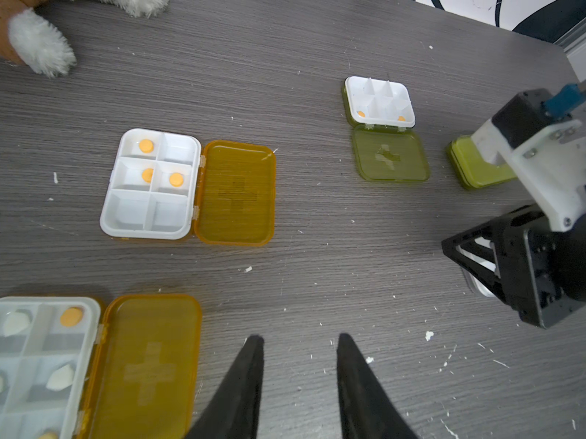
The estimated depth of the spot at pixel (60, 368) from the camera is 16.6 cm.
Seen from the camera, the spot at pixel (94, 256) lies at a depth of 19.6 cm.
Seen from the camera, the spot at pixel (310, 100) lies at a depth of 30.9 cm.
The real-world distance between the spot at pixel (310, 100) and the spot at pixel (47, 96) is approximately 26.5 cm.
The estimated depth of the spot at pixel (33, 183) from the camera is 19.9 cm.
The spot at pixel (47, 96) lies at roughly 22.2 cm from the camera.
Relative to the camera, the spot at pixel (95, 178) sits at a depth of 21.4 cm.
The camera is separated from the spot at pixel (206, 371) by 19.4 cm.
